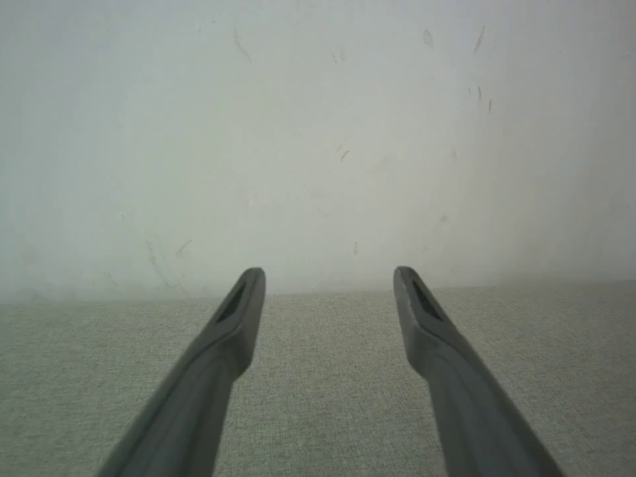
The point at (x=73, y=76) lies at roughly 35.5 centimeters from the camera.
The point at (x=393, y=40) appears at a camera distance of 36.7 centimeters.
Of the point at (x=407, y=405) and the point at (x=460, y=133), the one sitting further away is the point at (x=460, y=133).
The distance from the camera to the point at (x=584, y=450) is 16.5 centimeters.
